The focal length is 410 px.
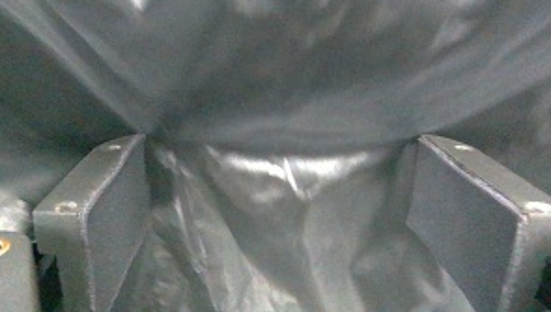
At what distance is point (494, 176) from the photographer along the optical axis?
8.3 centimetres

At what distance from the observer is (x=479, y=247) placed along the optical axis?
0.081 meters

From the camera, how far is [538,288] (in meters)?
0.073

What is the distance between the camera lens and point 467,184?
0.084m

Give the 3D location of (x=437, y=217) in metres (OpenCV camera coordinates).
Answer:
(0.036, 0.014, 0.095)

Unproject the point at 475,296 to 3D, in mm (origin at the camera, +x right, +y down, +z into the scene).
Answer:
(38, 27, 82)

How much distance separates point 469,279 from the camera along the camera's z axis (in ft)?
0.275

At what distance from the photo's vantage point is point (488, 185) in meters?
0.079

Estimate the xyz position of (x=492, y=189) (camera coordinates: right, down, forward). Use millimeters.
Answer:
(40, 6, 78)

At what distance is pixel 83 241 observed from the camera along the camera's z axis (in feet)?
0.215

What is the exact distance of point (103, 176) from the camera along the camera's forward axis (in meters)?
0.076

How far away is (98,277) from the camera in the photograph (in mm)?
71
